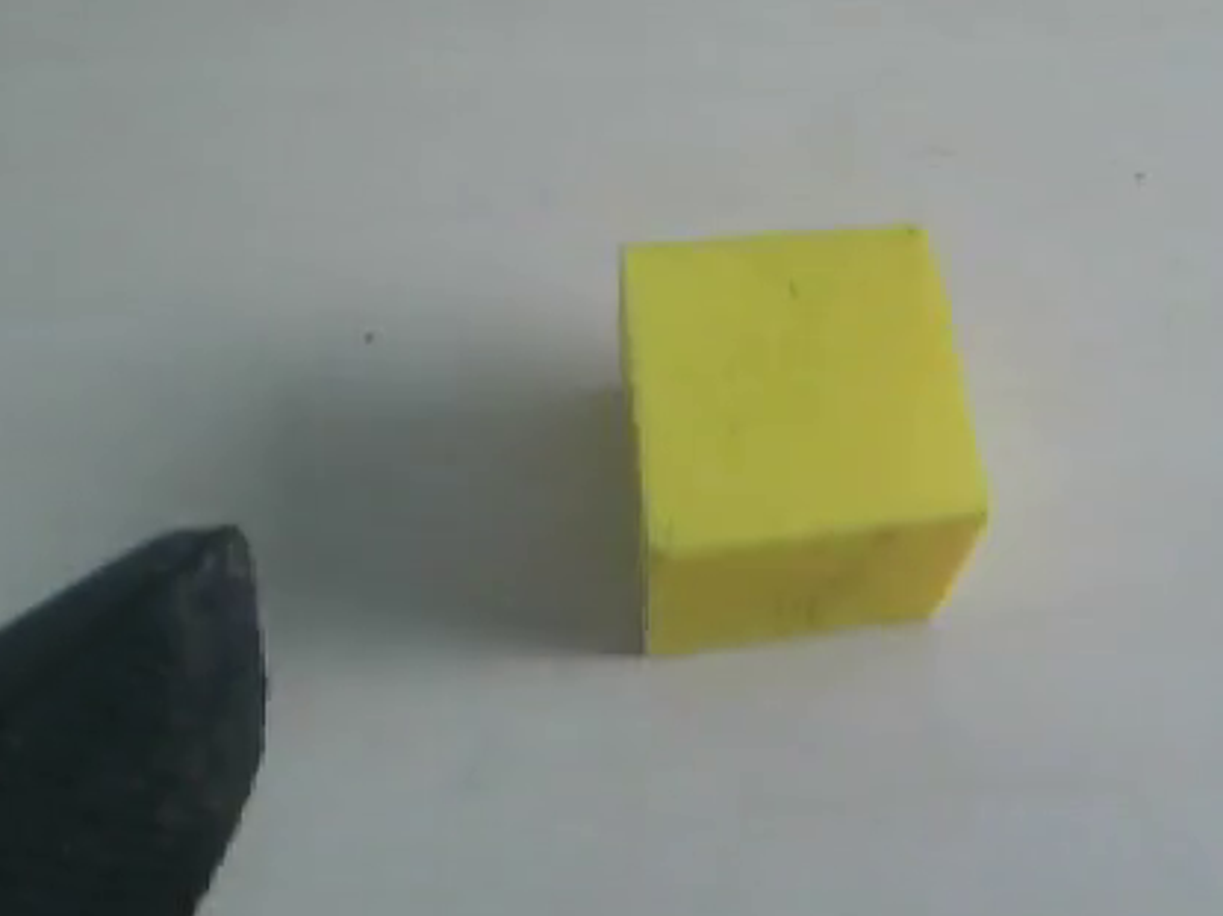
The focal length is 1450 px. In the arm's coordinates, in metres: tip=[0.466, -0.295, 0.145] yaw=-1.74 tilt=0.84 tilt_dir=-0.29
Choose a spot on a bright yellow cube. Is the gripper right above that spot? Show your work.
Bright yellow cube: pixel (811, 478)
Going straight down, the gripper lands at: (713, 851)
Error right in the image ≈ 0.011 m
Error up in the image ≈ 0.055 m
Image right, in the arm's axes = (cos(yaw), sin(yaw)) = (cos(-1.74), sin(-1.74)) = (-0.168, -0.986)
Image up, in the arm's axes = (-sin(yaw), cos(yaw)) = (0.986, -0.168)
Move = error right × image right + error up × image up = 0.011 × (-0.168, -0.986) + 0.055 × (0.986, -0.168) = (0.052, -0.020) m
Goal = tip + move = (0.466, -0.295) + (0.052, -0.020) = (0.518, -0.315) m
Length of the move = √(0.052² + (-0.020)²) = 0.056 m
Lined up (within 0.02 m)? 0.056 ≥ 0.02, so no
